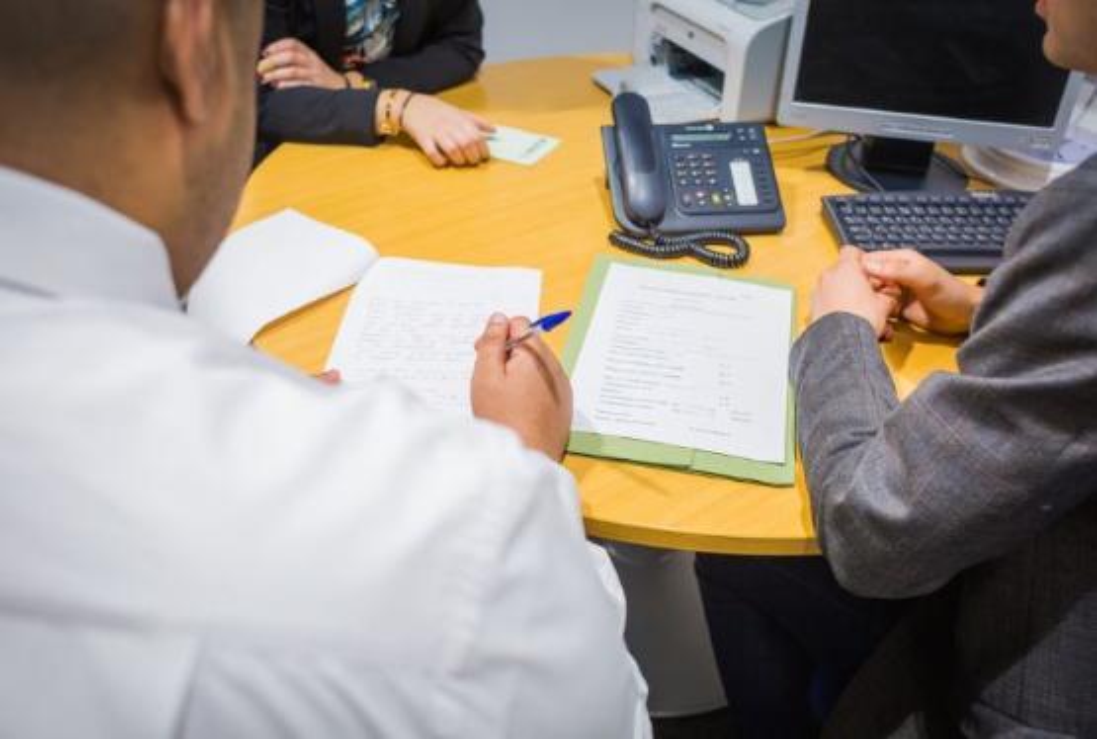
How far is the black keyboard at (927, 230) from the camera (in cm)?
114.6
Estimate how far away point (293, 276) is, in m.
1.06
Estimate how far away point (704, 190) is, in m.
1.19
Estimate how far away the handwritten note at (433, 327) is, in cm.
99.6
